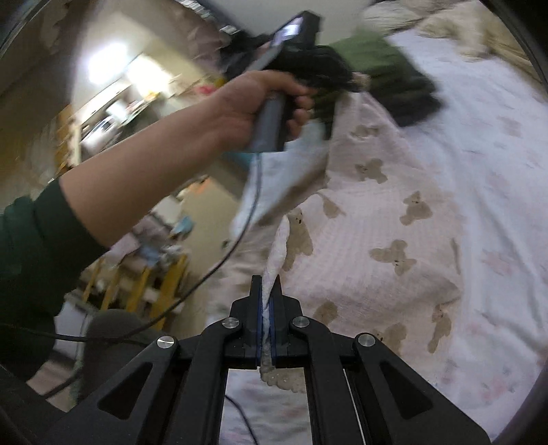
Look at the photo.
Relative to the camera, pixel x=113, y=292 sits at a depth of 1348 millimetres.
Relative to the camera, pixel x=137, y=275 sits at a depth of 1424 millimetres.
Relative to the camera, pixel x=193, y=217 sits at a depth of 2287 millimetres.
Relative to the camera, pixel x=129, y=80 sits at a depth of 2014 millimetres.
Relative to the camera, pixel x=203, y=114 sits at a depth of 174 millimetres.
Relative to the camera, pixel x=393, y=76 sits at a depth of 276 millimetres.
